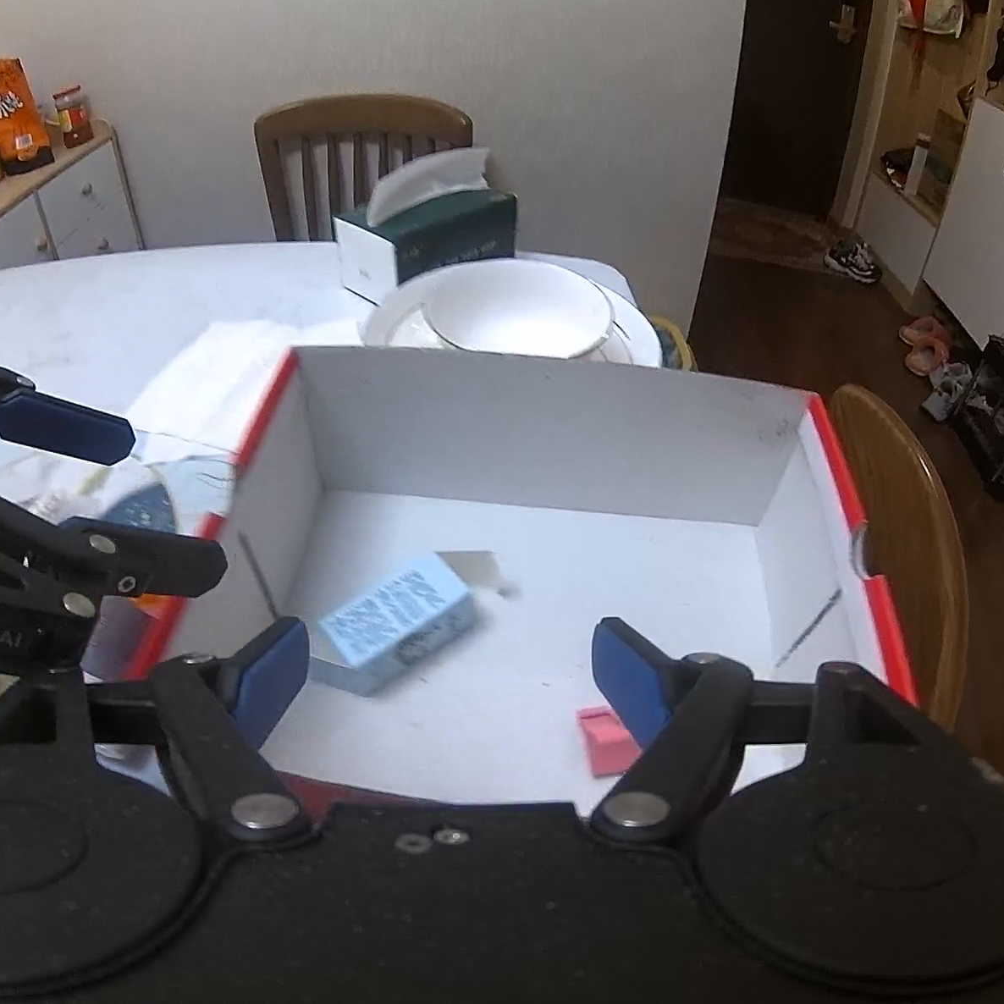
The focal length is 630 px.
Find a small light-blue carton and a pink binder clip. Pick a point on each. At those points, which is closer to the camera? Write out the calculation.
Small light-blue carton: at (395, 624), depth ≈ 28.8 cm
Pink binder clip: at (607, 742), depth ≈ 25.4 cm
Depths: 25.4 < 28.8
Closer: pink binder clip
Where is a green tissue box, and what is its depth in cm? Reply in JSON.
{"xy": [425, 239], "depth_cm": 48.9}
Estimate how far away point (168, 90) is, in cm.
102.8
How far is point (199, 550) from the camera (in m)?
0.163
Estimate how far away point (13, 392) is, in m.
0.162
